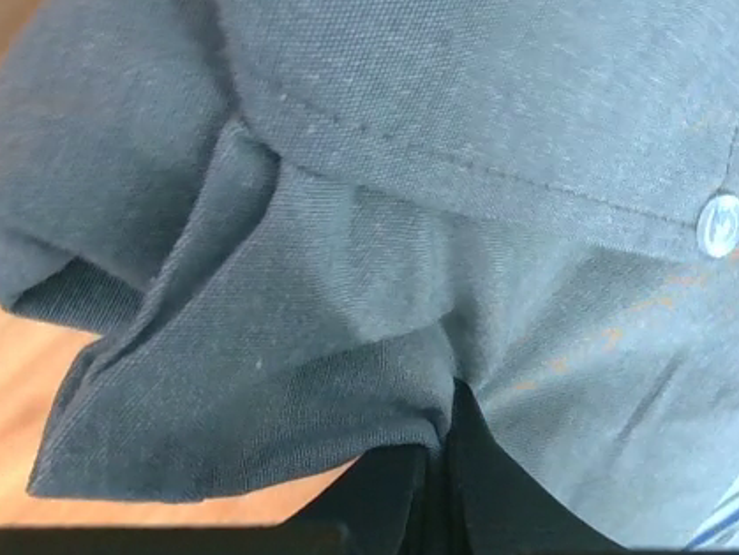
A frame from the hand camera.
How far from the camera would you say the surface at x=85, y=64 is?
0.095 m.
Range to the surface at x=542, y=134?
0.094 m.
Does the surface at x=36, y=113 fall at a range of less than 0.2 m from the camera? True or false?
True.
what is distance of the surface at x=376, y=231 to the camera
0.097 m.
Need the farther of the surface at x=256, y=508 and the surface at x=297, y=249 from the camera.
The surface at x=256, y=508.
distance camera the surface at x=66, y=34
0.096 m.
